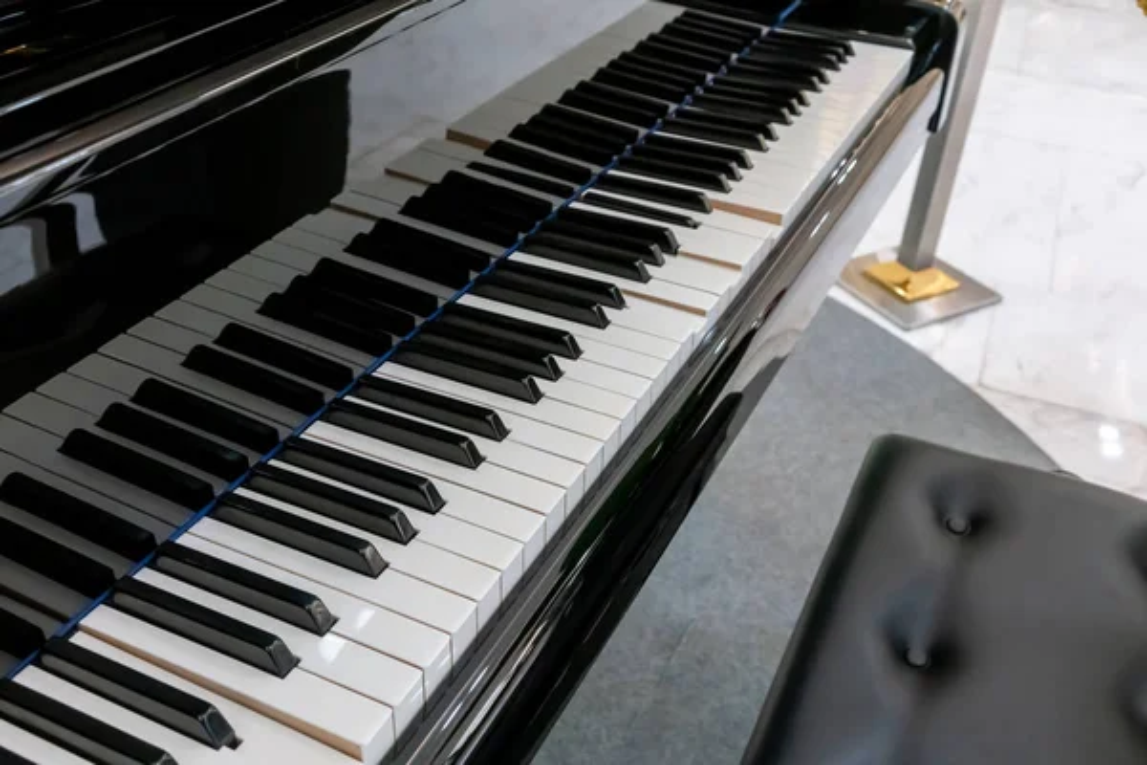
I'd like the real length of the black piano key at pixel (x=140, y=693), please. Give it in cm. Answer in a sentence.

Measured end to end, the black piano key at pixel (x=140, y=693) is approximately 8.8 cm.

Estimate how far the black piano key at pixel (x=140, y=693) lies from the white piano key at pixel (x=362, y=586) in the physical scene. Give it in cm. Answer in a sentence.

In the real scene, the white piano key at pixel (x=362, y=586) and the black piano key at pixel (x=140, y=693) are separated by 10.2 cm, point to point.

